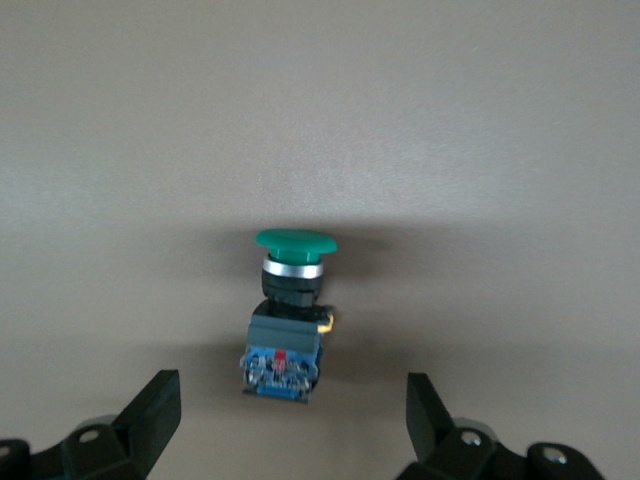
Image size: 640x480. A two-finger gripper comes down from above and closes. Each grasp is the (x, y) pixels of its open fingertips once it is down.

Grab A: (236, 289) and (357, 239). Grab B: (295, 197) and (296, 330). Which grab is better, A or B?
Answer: A

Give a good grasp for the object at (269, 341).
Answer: [[240, 301], [354, 317]]

